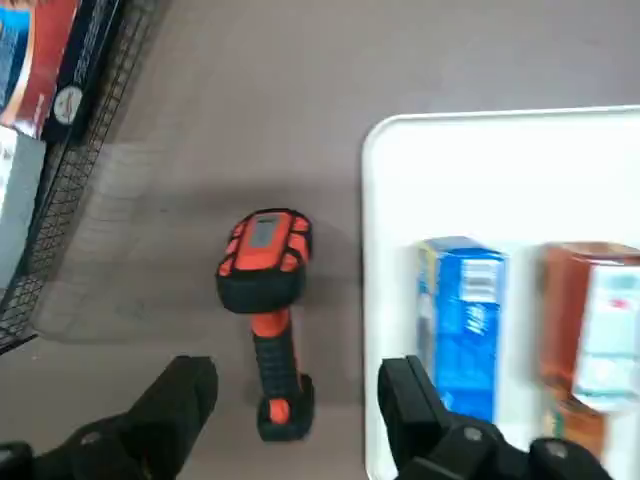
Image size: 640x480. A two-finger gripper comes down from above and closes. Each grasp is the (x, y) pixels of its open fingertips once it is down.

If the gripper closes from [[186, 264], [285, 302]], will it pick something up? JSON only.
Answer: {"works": false, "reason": "finger_hits_object"}

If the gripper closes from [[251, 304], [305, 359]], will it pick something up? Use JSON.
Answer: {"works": false, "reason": "finger_hits_object"}

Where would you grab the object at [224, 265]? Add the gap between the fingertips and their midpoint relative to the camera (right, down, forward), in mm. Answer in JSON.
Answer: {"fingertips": [[246, 331], [307, 325]], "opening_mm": 54, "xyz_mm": [-39, 71, 327]}

